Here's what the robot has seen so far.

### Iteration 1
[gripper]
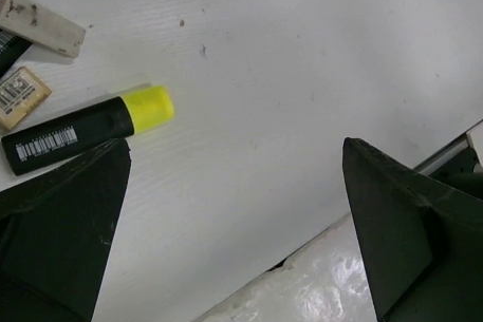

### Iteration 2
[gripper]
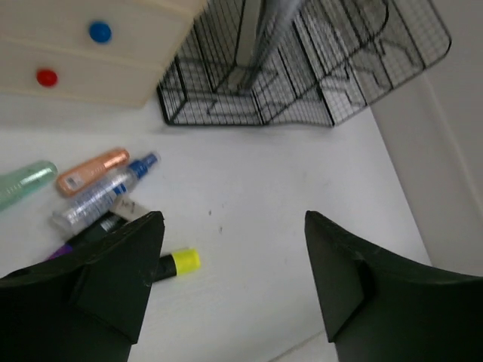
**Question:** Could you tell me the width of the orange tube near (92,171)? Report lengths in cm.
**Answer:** roughly 2.5 cm

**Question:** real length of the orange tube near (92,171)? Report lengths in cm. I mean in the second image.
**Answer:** roughly 8.6 cm

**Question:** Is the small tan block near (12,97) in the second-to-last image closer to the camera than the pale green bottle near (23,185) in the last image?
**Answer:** yes

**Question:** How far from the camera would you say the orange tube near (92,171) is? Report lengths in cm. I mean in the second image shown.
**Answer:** roughly 32.4 cm

